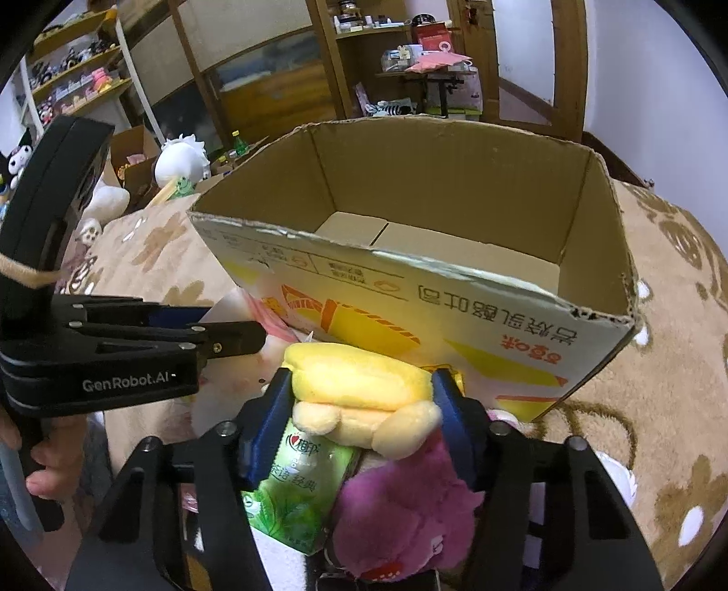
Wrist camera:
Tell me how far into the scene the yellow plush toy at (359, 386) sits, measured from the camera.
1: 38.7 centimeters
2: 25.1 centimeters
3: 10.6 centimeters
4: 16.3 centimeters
3: 10.6 centimeters
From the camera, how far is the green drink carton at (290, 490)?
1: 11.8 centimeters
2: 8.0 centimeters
1: 11.8 centimeters
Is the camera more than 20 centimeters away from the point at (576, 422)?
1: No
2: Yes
1: No
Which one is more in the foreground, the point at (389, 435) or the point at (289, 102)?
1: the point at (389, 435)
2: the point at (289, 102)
1: the point at (389, 435)
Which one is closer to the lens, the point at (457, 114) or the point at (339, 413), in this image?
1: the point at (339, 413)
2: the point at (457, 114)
1: the point at (339, 413)
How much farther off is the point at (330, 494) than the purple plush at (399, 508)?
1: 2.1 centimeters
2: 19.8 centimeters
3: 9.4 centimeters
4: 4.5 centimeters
1: 2.1 centimeters
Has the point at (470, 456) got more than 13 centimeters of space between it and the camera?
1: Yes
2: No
2: No
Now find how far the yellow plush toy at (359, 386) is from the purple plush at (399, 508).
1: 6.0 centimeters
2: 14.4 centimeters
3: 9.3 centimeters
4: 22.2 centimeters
1: 6.0 centimeters
